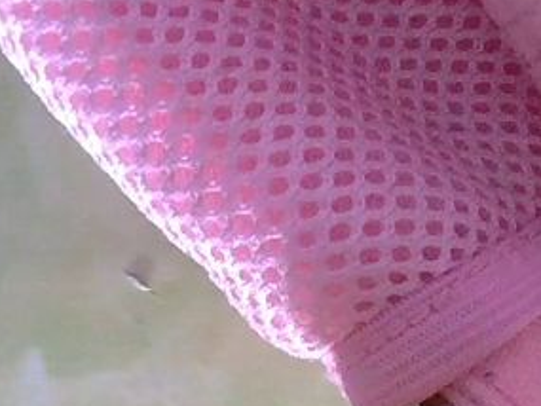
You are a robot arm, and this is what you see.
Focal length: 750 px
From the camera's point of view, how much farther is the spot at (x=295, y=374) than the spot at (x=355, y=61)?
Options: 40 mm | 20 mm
40 mm
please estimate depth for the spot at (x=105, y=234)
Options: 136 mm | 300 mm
136 mm
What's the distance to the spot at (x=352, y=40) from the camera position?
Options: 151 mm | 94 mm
94 mm
